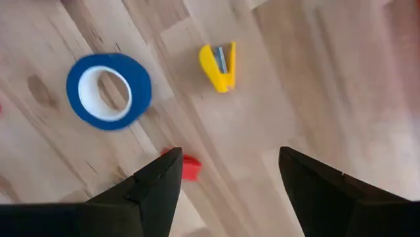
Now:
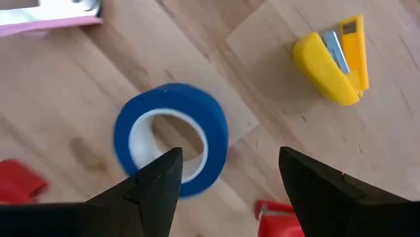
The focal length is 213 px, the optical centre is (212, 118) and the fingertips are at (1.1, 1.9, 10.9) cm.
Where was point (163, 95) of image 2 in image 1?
[110, 58]
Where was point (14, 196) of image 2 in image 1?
out of view
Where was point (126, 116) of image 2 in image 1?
[80, 67]
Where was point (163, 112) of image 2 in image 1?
[108, 70]
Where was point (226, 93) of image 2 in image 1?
[155, 69]
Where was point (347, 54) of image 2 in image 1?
[229, 62]
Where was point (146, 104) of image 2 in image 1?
[97, 62]
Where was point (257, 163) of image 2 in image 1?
[167, 122]
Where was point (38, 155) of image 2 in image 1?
out of view
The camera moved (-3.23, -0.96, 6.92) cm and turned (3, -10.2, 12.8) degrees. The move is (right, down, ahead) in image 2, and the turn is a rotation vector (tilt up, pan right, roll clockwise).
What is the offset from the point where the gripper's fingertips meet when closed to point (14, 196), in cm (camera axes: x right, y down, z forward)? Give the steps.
In image 1: out of view, so can't triangulate
Depth by eye ≈ 15.1 cm
Right of the camera ≈ -14.3 cm
Down from the camera ≈ 5.6 cm
Offset = (right, down, depth) - fingertips = (-14.3, 5.6, 15.1) - (1.1, 1.9, 10.9) = (-15.4, 3.7, 4.2) cm
Between the fingers? no
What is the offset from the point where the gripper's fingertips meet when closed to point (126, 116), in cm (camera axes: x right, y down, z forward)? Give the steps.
In image 1: (80, 67)
Lens distortion: small
Without the rotation = (80, 67) rotated by (-3, 10.2, -12.8) degrees = (122, 106)
Shift in y = 106 - 116 = -10 px
Pixels from centre = 106 - 118 = -12 px
Depth = (focal length * move down - pixels from centre * move ahead) / shift = (213 * (-0.96) - (-12) * 6.92) / (-10) = (-204.48 - (-83.04)) / (-10) = -121.44 / (-10) = 12.1 cm
Right of the camera = (x - centre x) * depth / focal length = (126 - 212) * 12.1 / 213 = -4.9 cm
Down from the camera = (y - centre y) * depth / focal length = (116 - 118) * 12.1 / 213 = -0.1 cm
Offset = (right, down, depth) - fingertips = (-4.9, -0.1, 12.1) - (1.1, 1.9, 10.9) = (-6.0, -2.0, 1.2) cm
Between the fingers? no
